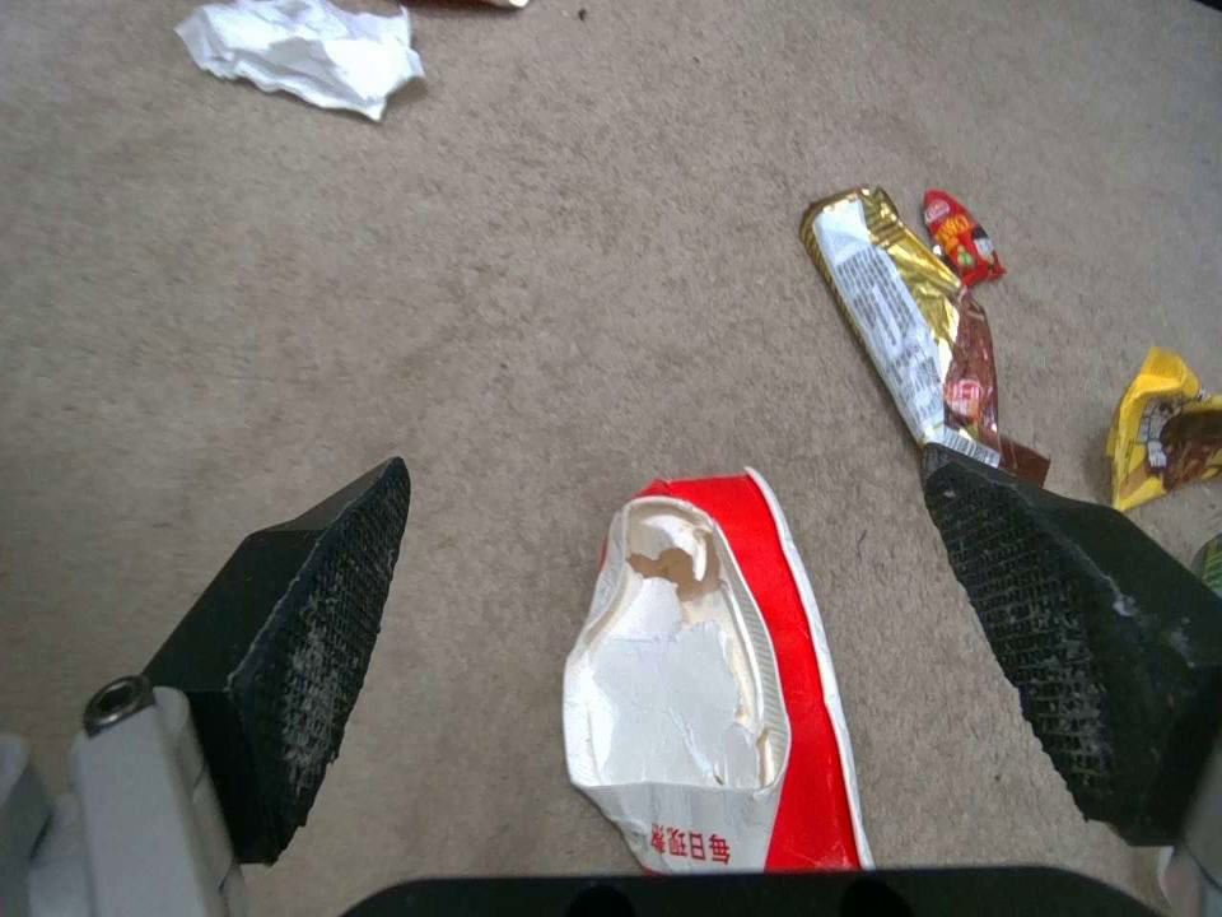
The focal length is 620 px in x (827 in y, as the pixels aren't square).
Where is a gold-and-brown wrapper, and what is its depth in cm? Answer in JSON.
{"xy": [918, 322], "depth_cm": 34.1}
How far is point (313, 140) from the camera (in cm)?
36.8
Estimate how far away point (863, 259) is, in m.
0.368
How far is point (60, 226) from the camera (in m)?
0.306
